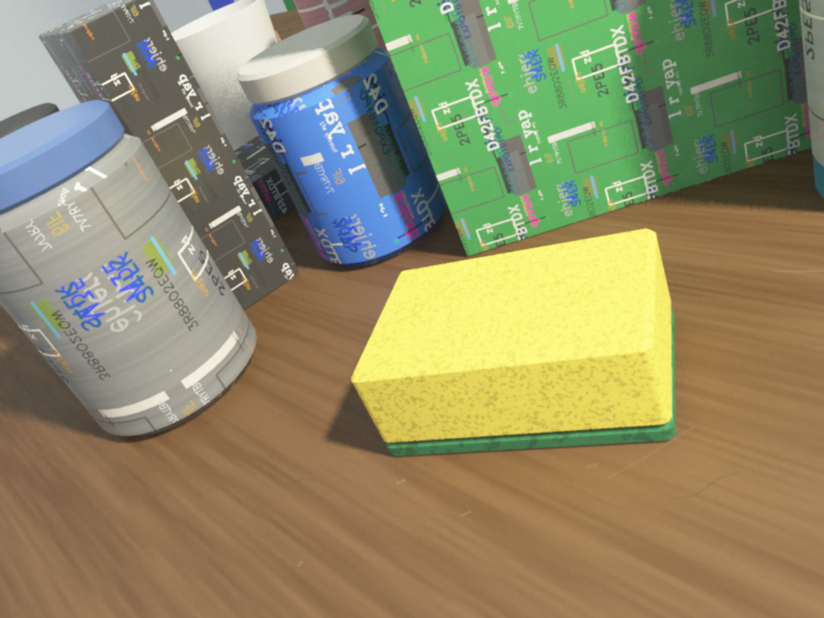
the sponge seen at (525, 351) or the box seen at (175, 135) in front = sponge
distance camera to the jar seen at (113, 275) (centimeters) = 28.7
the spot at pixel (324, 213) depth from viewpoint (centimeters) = 36.8
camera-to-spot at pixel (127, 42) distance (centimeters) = 33.0
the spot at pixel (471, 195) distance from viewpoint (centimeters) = 33.7
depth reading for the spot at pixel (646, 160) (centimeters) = 32.6
